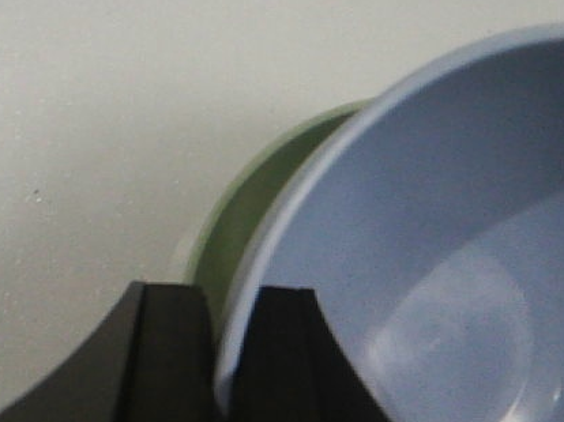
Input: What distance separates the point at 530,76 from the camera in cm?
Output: 13.8
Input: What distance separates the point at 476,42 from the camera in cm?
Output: 24.8
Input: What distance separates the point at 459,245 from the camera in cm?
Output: 16.8
